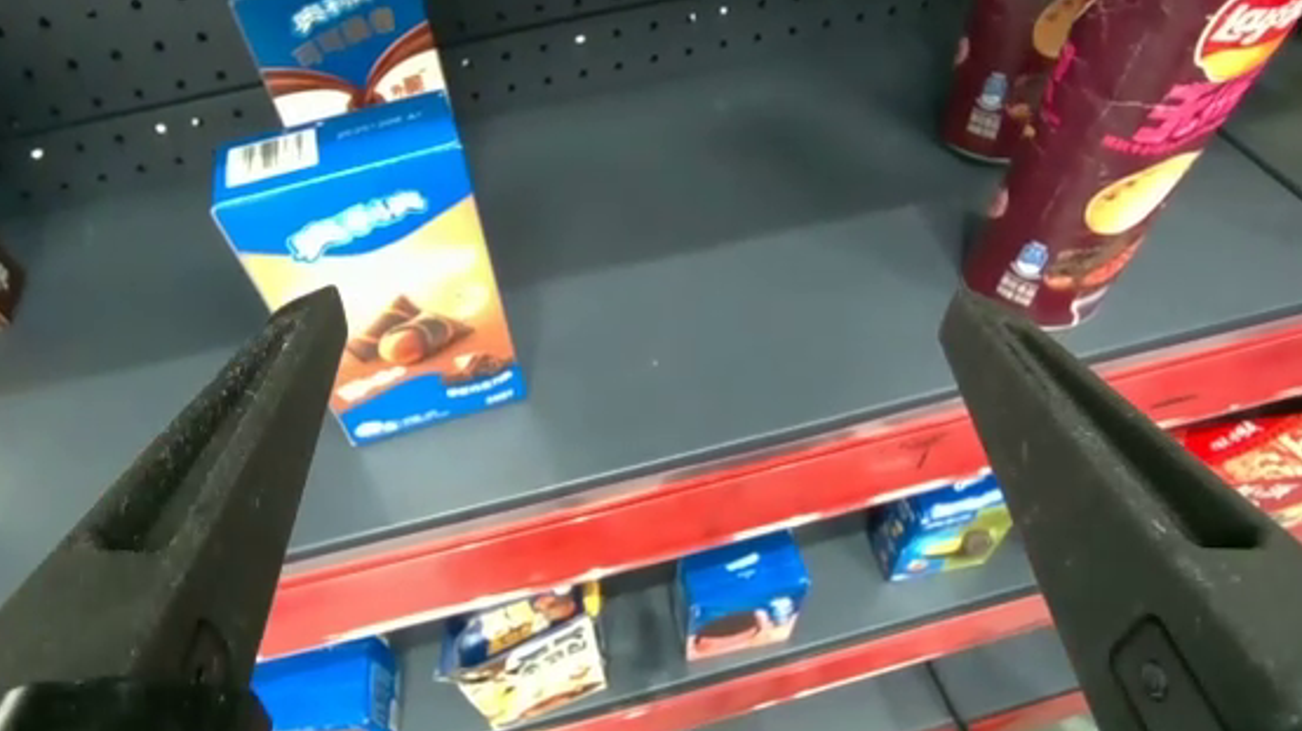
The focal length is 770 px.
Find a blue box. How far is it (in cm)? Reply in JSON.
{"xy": [330, 10], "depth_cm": 35.7}
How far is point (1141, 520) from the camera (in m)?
0.081
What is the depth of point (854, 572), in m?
0.735
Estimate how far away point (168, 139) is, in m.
0.481
